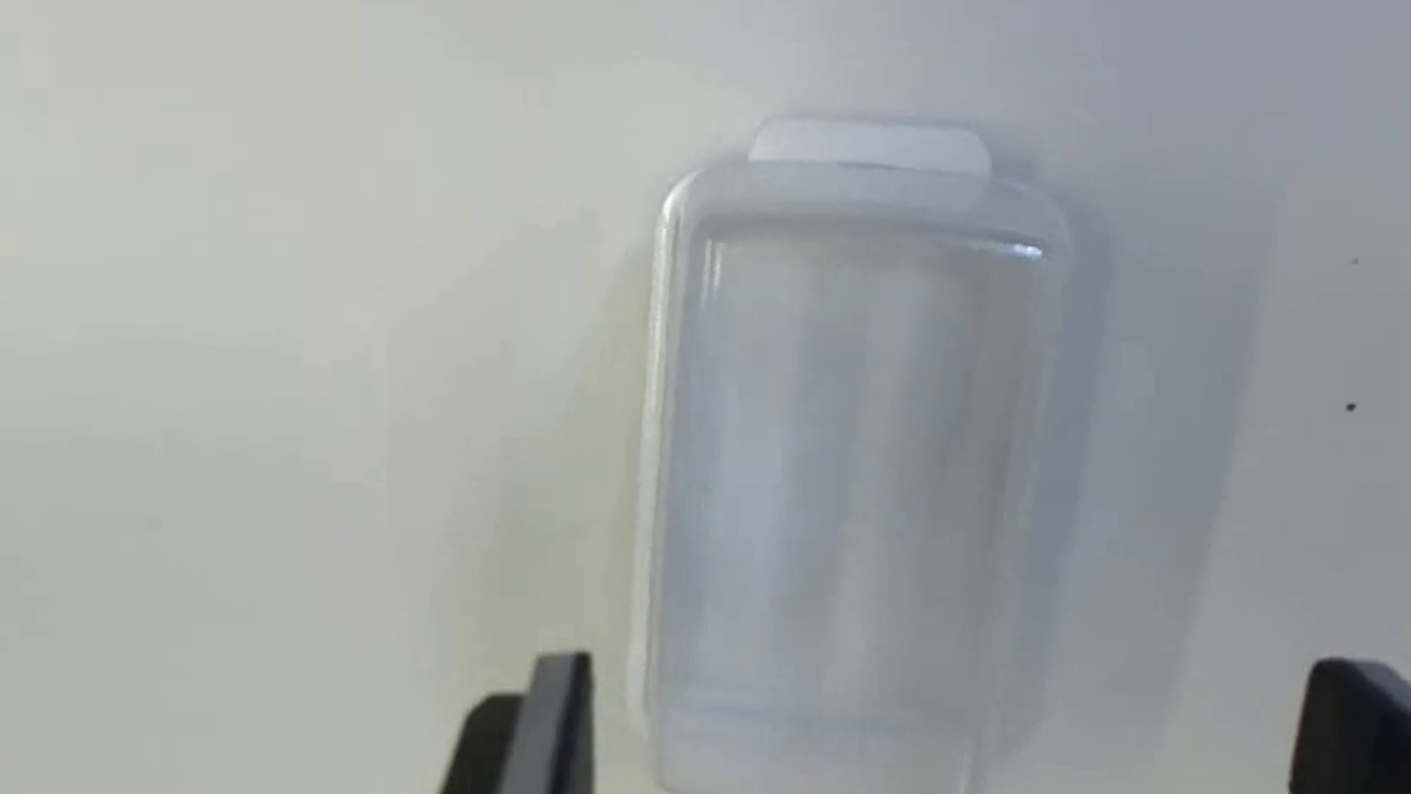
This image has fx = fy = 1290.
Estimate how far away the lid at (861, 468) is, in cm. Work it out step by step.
Actual span: about 10.6 cm
Edge pixels: (643, 453), (1036, 481)
Span in the image = sqrt((1036 - 643)^2 + (481 - 453)^2) = 394 px
Depth = focal length * actual span / span in the image = 1290 * 10.6 / 394 = 34.7 cm
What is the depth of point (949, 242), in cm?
32.8
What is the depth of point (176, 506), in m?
0.38
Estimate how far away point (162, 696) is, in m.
0.40
